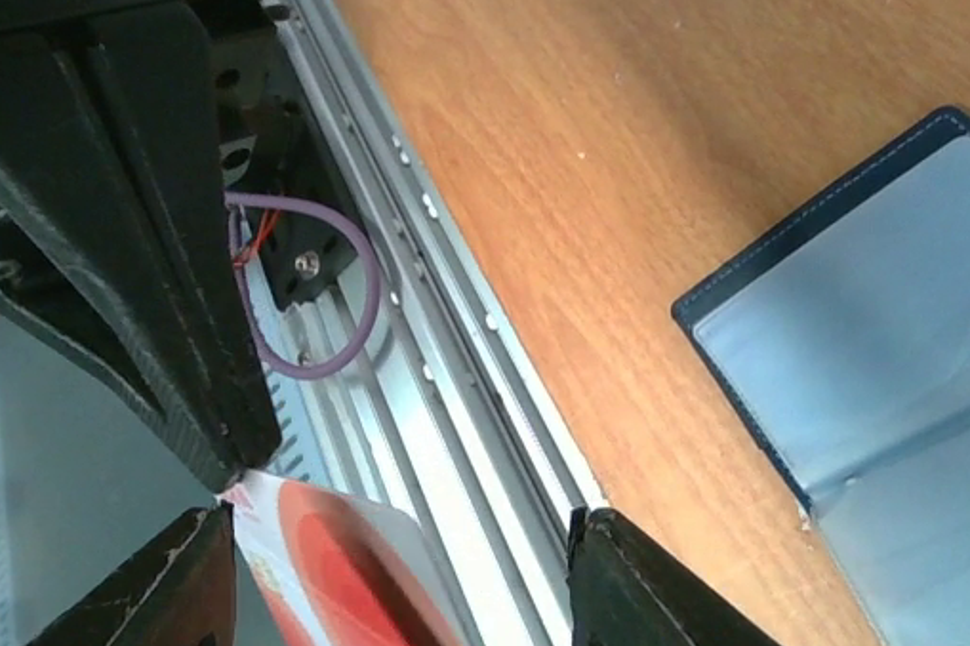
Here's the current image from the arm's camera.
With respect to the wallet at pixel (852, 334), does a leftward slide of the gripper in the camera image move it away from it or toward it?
away from it
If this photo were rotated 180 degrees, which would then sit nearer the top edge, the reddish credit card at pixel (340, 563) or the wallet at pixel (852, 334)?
the reddish credit card
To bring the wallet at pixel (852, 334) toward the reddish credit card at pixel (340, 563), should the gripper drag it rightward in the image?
no
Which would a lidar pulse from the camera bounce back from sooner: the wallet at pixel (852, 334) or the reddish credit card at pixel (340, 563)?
the reddish credit card
